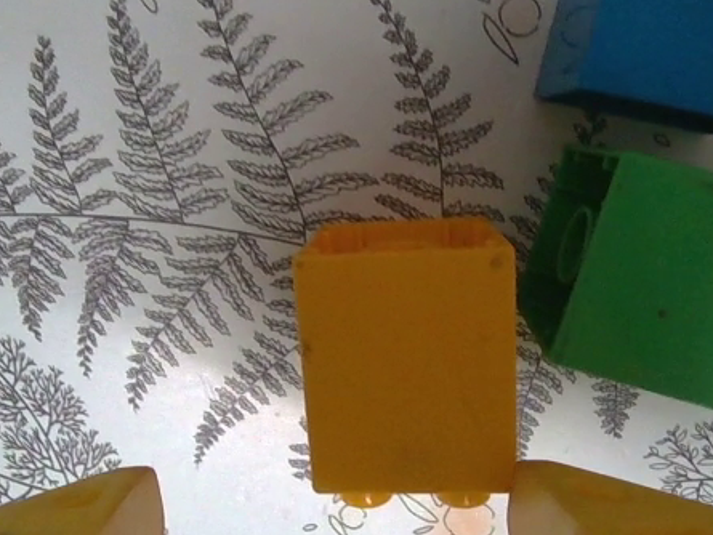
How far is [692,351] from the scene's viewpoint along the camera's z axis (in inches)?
3.48

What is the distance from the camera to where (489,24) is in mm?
111

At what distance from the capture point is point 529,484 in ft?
0.28

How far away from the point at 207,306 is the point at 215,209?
20mm

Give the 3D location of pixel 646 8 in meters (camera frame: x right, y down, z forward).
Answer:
(0.037, -0.033, 0.080)

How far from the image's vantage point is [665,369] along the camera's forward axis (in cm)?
8.9

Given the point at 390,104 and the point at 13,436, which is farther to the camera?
the point at 13,436

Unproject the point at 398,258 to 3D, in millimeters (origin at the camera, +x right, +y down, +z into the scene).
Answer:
(6, -1, 91)

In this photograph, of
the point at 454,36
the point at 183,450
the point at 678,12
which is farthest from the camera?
the point at 183,450

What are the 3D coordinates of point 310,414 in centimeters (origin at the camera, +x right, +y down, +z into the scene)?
(-0.7, 2.3, 9.8)

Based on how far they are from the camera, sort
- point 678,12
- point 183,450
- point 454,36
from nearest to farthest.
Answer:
point 678,12 < point 454,36 < point 183,450

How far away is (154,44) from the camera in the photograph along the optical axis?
0.12m

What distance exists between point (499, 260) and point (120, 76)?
0.262 feet

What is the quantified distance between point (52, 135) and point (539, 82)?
9.4cm

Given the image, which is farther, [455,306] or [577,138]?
[577,138]

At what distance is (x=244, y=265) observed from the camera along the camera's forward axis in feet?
0.41

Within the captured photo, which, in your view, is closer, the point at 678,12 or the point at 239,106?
the point at 678,12

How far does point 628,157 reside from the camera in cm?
8.4

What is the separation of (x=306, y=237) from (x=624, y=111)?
0.06 metres

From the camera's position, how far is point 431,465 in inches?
3.82

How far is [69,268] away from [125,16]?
0.05 metres

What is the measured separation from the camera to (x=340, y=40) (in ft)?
0.37
